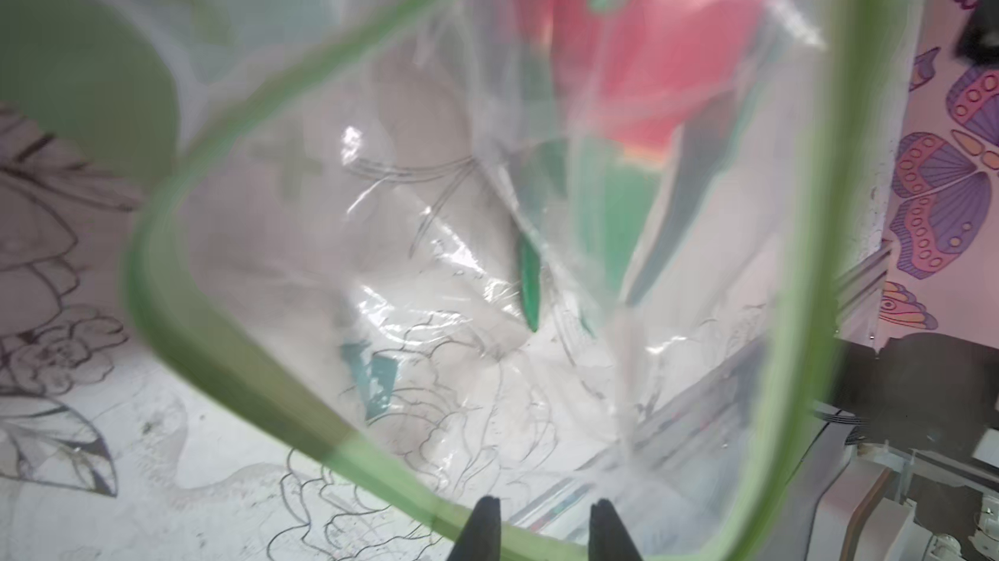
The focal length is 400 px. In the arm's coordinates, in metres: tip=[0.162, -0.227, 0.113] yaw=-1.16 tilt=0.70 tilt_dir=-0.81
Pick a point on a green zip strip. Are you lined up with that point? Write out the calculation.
Green zip strip: at (198, 341)
Going straight down, the gripper lands at: (404, 372)
Gap right in the image ≈ -0.063 m
Gap up in the image ≈ 0.028 m
Image right, in the arm's axes = (cos(yaw), sin(yaw)) = (cos(-1.16), sin(-1.16)) = (0.399, -0.917)
Image up, in the arm's axes = (-sin(yaw), cos(yaw)) = (0.917, 0.399)
Move = gap right × image right + gap up × image up = -0.063 × (0.399, -0.917) + 0.028 × (0.917, 0.399) = (0.001, 0.069) m
New position = tip + move = (0.162, -0.227) + (0.001, 0.069) = (0.163, -0.158) m
Distance to move = √(0.001² + 0.069²) = 0.069 m
Lined up (within 0.02 m)? 0.069 ≥ 0.02, so no
